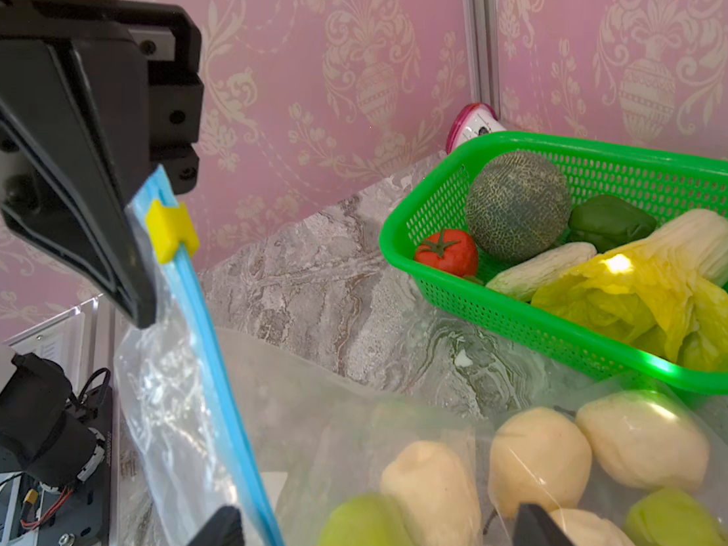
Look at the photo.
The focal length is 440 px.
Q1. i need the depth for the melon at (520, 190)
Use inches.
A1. 18.7 in

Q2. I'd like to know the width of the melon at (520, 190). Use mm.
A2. 109 mm

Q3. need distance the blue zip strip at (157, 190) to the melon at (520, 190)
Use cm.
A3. 42.2 cm

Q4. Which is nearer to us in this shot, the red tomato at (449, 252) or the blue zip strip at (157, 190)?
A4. the blue zip strip

